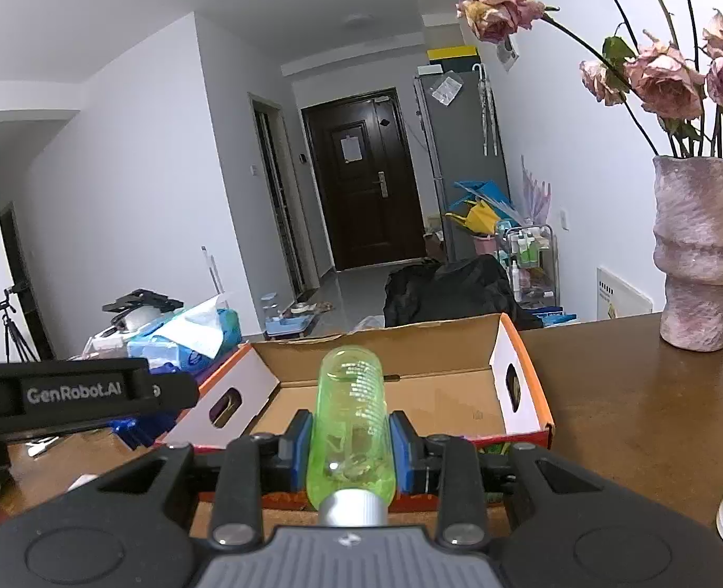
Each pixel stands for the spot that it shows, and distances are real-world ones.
(1) Between the point at 416,21 and the point at 298,107, what's the distance?
Solution: About 182 cm.
(2) Depth to the point at 390,79, please.
Solution: About 423 cm.
(3) Of the point at 515,213 and the point at 396,151, which sits deeper in the scene?
Solution: The point at 396,151.
(4) Does the point at 298,107 lie beyond 870 cm of the camera? Write 1 for yes and 0 for no.
Solution: 0
(5) What's the camera depth reading for the point at 416,21?
Solution: About 344 cm.
(6) Find the distance between the point at 285,23 and the camera.
Solution: About 304 cm.
(7) Please give distance of the point at 285,23 from the point at 396,151.
Solution: About 205 cm.
